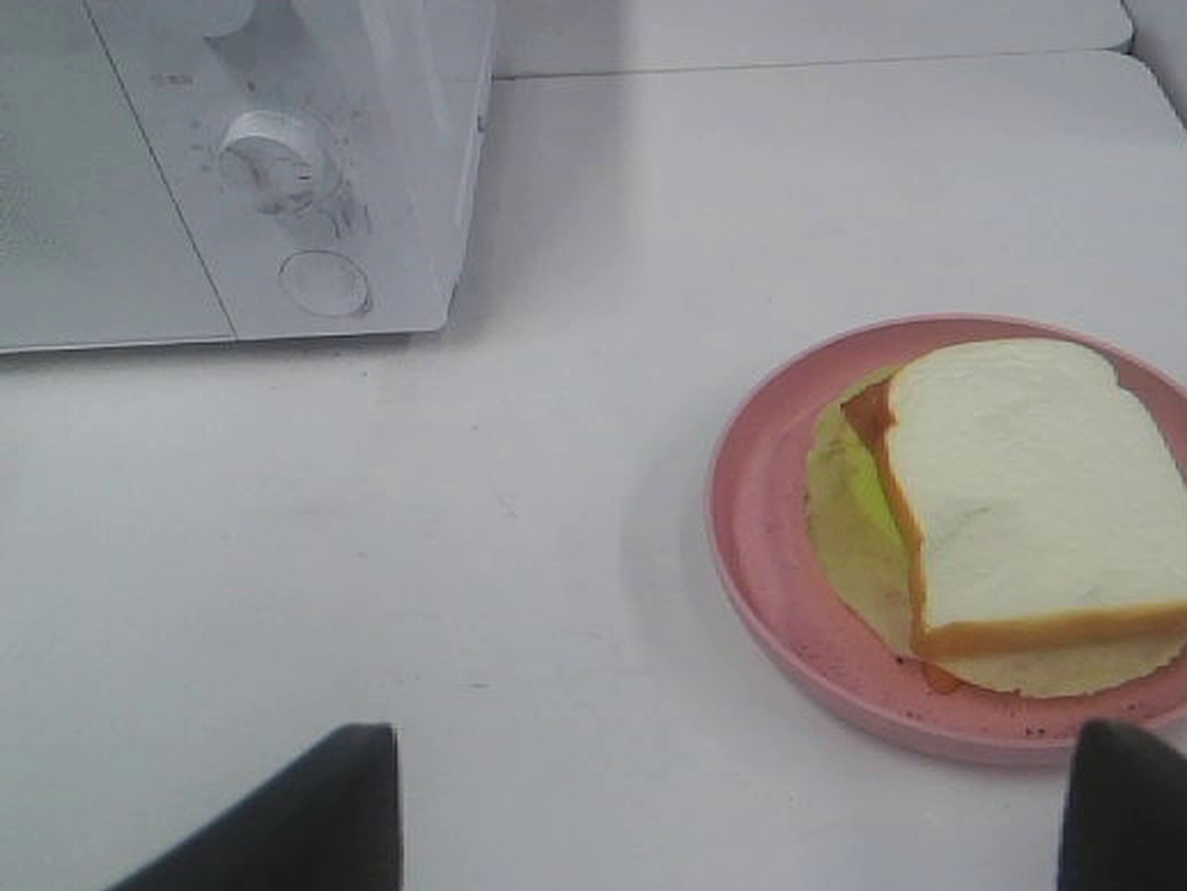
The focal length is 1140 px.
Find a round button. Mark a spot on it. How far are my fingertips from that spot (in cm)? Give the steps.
Where the fingertips would meet: at (736, 805), depth ≈ 12.0 cm
Round button: at (324, 281), depth ≈ 49.2 cm
Ahead = object depth - fingertip depth = 49.2 - 12.0 = 37.2 cm
Right of the fingertips ≈ -17.5 cm
Down from the fingertips ≈ -12.8 cm
Straight-line distance = √(ahead² + right² + down²) = √(37.2² + (-17.5)² + (-12.8)²) = 43.1 cm
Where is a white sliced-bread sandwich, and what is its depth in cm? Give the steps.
Position in the image: (1052, 529)
Edges: (903, 537), (1175, 462)
Span in pixels = √((1175 - 903)² + (537 - 462)²) = 282 px
Actual span ≈ 10.5 cm
Distance = focal length × actual span / span in pixels = 1140 × 10.5 / 282 = 42.4 cm
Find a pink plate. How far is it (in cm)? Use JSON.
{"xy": [772, 575], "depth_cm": 44.0}
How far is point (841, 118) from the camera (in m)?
0.66
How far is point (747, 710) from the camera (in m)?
0.41
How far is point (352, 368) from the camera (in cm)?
52.8
